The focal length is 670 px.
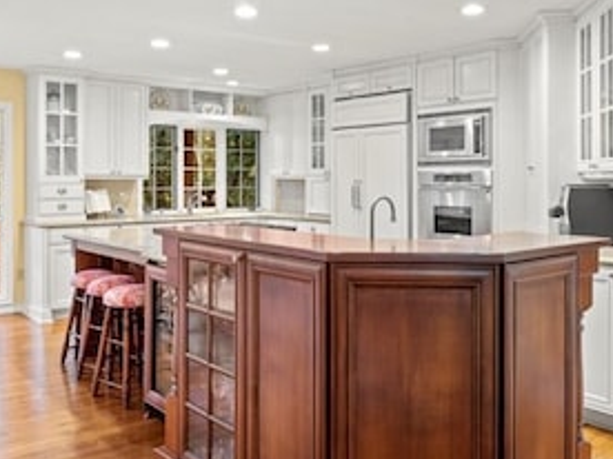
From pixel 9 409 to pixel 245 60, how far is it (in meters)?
3.60

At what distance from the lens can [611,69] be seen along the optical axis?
3.64 meters

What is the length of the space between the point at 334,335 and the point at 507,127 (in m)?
3.64

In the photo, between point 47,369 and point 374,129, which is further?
point 374,129

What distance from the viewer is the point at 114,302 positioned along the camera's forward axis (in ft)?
13.1

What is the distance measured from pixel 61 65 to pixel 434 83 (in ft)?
11.5

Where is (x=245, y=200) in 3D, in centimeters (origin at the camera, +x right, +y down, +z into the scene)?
(-76, -38, 840)

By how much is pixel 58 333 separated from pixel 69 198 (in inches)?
58.3

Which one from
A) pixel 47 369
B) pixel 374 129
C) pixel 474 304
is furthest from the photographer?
pixel 374 129

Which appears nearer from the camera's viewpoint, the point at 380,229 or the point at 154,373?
the point at 154,373

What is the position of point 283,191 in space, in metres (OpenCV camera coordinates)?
(-0.29, -0.49, 8.41)

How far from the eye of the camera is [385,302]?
6.96ft

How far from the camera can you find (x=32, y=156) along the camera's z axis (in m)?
6.57

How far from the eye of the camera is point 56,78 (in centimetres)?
653

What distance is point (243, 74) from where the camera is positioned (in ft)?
22.7

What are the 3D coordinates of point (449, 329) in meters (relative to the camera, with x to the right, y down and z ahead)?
(0.44, 0.30, 2.10)

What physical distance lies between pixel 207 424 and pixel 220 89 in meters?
5.60

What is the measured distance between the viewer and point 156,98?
7444mm

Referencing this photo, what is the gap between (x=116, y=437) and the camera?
3570 millimetres

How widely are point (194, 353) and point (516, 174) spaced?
3.35m

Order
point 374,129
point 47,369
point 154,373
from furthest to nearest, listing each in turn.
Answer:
point 374,129 > point 47,369 > point 154,373

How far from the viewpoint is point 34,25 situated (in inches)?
185

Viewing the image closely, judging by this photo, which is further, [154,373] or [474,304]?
[154,373]
